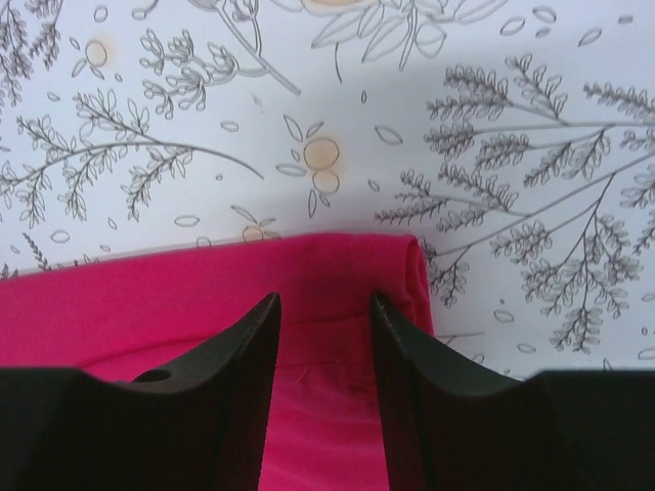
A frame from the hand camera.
1. Estimate the distance from the camera to the point at (491, 42). Roughly is fine.
roughly 120 millimetres
2. Which one is closer to the lens, the point at (76, 284) or the point at (123, 32), in this image?
the point at (123, 32)
3. camera to the point at (108, 277) distance pls
Roughly is fine.
roughly 176 millimetres
4. Find the distance between the point at (123, 32) and the point at (76, 284). Roughly is fine.
roughly 110 millimetres
5. What distance is the point at (181, 351) from the camera at? Roughly is fine.
roughly 177 millimetres
6. Which of these is closer to the viewer: the point at (455, 285) or the point at (226, 442)?
the point at (226, 442)
